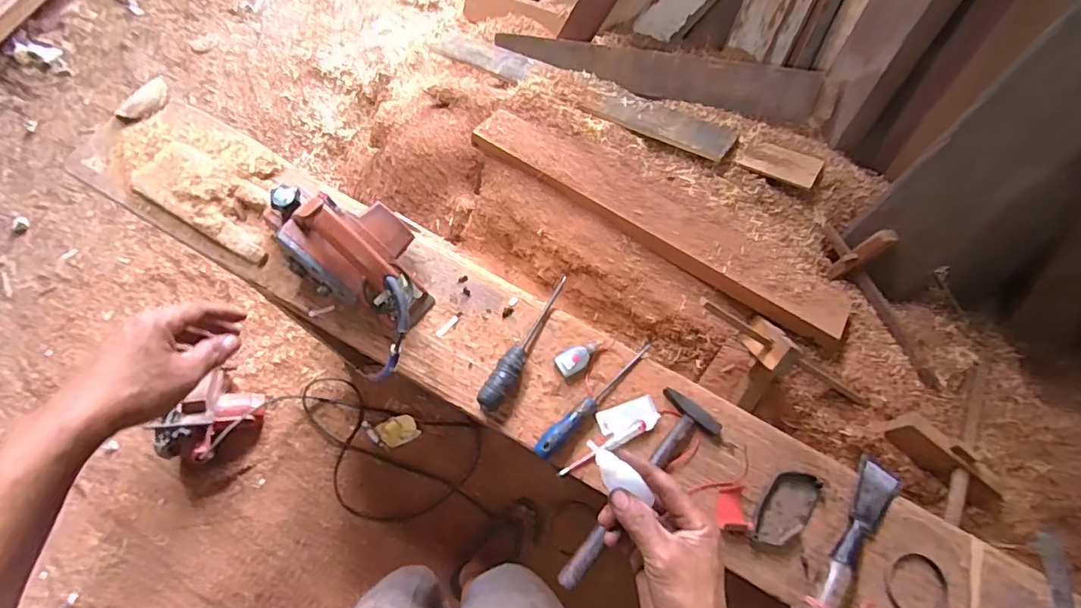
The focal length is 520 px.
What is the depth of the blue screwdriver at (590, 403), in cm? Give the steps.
Opposite edges: (537, 455), (650, 343)
True span parallel to the image plane ~ 22.2 cm
Apparent span = sqrt((650 - 537)**2 + (455 - 343)**2) = 159 px
Depth = focal length * true span / apparent span = 520 * 22.2 / 159 = 72.6 cm
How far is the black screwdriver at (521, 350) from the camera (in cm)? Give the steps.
Opposite edges: (566, 276), (480, 409)
True span parallel to the image plane ~ 23.2 cm
Apparent span = sqrt((566 - 480)**2 + (409 - 276)**2) = 158 px
Depth = focal length * true span / apparent span = 520 * 23.2 / 158 = 76.4 cm
